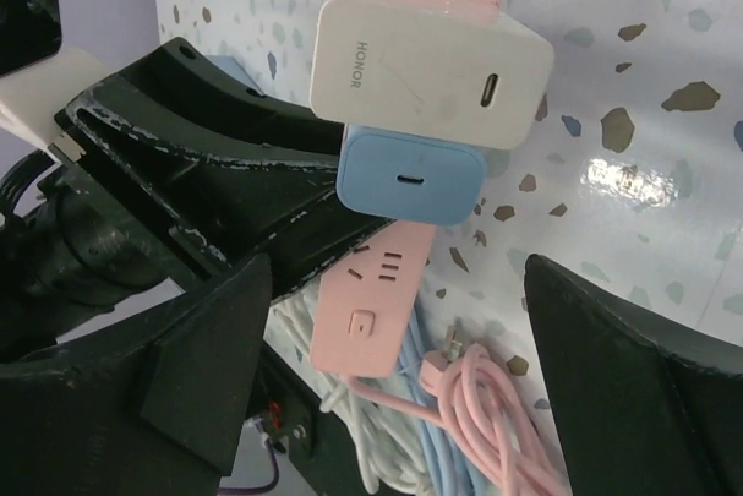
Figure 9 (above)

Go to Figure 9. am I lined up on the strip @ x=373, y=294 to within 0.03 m no
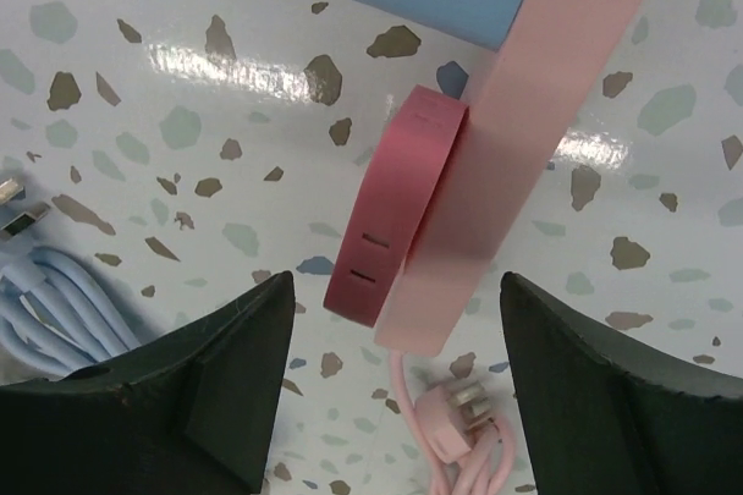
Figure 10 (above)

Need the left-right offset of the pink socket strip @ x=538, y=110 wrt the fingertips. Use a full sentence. The lateral offset of the pink socket strip @ x=538, y=110 from the gripper fingertips is 0.040 m right.
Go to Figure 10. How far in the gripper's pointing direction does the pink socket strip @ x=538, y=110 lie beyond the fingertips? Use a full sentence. Depth-wise, along the approach, the pink socket strip @ x=538, y=110 lies in front of the fingers by 0.029 m.
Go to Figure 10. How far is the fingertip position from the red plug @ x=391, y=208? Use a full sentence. Measured from the fingertips, the red plug @ x=391, y=208 is 0.035 m away.
